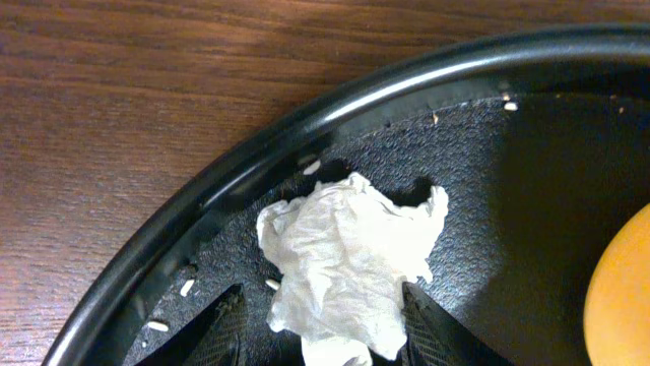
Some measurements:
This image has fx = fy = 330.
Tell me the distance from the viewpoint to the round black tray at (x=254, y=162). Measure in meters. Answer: ~0.09 meters
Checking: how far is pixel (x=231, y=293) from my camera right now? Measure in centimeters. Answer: ~8 centimeters
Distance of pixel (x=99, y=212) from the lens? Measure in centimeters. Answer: ~11 centimeters
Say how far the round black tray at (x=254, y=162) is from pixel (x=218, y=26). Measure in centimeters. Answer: ~5 centimeters
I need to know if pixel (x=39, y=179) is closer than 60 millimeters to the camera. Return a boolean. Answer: false
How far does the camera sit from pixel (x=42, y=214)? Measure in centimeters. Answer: ~11 centimeters
